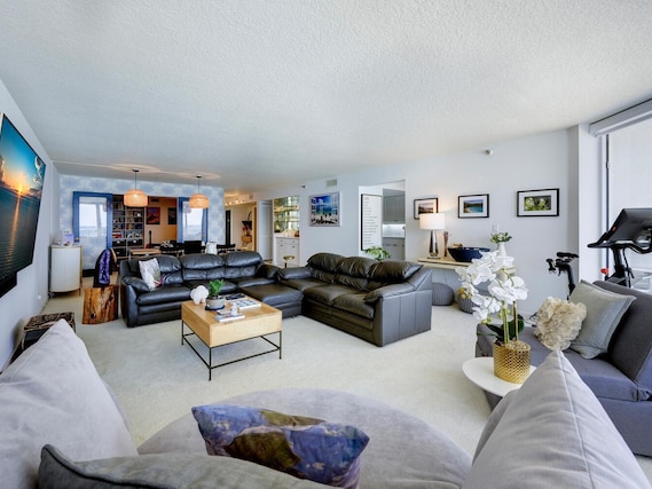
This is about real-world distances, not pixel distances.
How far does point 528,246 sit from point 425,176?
6.41 feet

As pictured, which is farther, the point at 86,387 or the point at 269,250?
the point at 269,250

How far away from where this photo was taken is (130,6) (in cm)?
167

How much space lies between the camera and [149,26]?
1851mm

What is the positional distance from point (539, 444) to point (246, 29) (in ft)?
7.66

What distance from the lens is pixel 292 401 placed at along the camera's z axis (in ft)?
4.57

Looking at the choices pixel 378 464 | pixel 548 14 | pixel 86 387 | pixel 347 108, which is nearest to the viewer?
pixel 86 387

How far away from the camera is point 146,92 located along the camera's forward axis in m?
2.72

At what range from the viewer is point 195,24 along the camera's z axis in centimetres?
184

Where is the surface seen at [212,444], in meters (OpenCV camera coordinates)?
(-0.26, 0.46, 0.70)

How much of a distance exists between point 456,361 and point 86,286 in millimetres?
7320

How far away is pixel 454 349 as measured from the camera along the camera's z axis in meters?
3.23

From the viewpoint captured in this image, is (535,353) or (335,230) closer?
(535,353)

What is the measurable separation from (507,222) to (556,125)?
1.35m

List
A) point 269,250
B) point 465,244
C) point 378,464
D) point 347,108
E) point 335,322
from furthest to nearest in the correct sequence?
point 269,250 → point 465,244 → point 335,322 → point 347,108 → point 378,464

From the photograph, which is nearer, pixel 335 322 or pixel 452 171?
pixel 335 322

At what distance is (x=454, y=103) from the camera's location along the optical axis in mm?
3096

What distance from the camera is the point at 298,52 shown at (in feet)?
7.06

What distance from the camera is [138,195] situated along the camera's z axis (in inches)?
233

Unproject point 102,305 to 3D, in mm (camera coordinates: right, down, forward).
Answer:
(-2934, 794, 3912)

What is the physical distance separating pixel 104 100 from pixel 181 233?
6223mm

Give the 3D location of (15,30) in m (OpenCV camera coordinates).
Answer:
(-1.94, -1.34, 1.84)

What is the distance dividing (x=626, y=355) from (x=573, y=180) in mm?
2850
